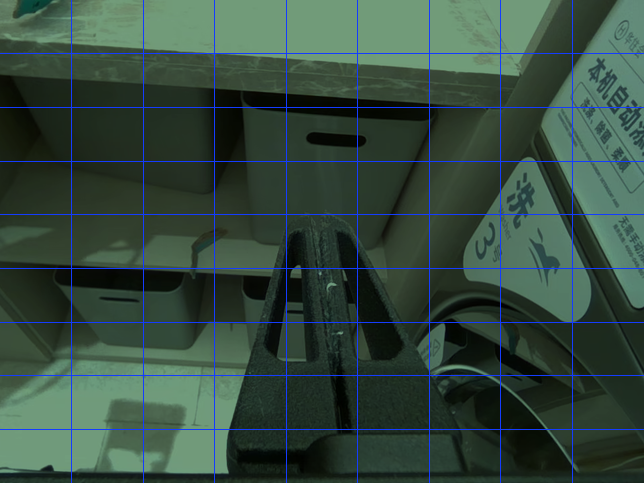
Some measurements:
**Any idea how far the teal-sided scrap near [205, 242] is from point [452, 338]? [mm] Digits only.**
452

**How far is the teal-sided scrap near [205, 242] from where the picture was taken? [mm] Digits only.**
765

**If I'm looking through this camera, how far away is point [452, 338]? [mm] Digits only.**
505

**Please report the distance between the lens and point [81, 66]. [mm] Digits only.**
386

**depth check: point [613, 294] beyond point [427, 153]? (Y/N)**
N.

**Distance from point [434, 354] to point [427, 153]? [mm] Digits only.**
265

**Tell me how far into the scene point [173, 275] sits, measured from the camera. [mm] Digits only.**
976

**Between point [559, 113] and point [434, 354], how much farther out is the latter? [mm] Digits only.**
194

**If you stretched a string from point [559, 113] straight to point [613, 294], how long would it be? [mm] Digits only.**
143

